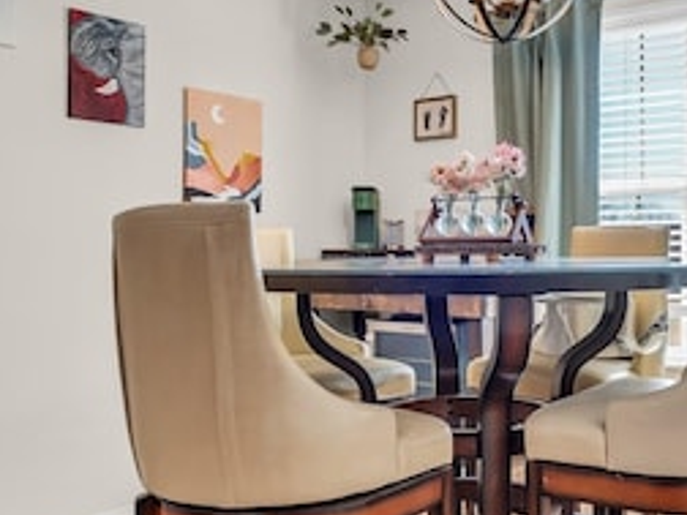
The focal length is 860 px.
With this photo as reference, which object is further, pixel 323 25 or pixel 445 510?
pixel 323 25

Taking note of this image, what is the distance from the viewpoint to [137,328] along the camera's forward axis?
4.98ft

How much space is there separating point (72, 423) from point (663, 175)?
2547 millimetres

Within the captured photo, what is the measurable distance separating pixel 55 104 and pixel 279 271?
192cm

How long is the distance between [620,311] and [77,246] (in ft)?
7.48

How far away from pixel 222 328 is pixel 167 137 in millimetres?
2494

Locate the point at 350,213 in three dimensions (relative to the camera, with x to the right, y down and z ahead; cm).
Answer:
(6, -23, 459)

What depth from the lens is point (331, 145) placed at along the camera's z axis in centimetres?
449

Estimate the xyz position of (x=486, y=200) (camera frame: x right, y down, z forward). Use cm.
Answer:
(40, -16, 237)

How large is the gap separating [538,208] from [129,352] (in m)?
2.43

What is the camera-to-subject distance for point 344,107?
456 centimetres

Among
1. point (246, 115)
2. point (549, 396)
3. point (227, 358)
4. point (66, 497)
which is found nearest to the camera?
point (227, 358)

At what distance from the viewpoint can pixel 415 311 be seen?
396cm

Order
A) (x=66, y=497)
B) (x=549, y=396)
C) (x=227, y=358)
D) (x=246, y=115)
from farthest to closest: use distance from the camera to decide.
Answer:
(x=246, y=115) → (x=66, y=497) → (x=549, y=396) → (x=227, y=358)

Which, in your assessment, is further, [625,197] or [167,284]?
[625,197]

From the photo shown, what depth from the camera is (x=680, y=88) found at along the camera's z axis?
3.43m

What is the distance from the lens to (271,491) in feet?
4.81

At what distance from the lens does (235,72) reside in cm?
404

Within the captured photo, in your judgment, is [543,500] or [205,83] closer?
[543,500]

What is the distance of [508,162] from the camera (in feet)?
7.58

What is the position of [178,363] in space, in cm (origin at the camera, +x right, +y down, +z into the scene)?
(-26, 17, 148)

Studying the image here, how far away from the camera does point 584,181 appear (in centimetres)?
353

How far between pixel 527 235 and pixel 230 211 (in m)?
1.12
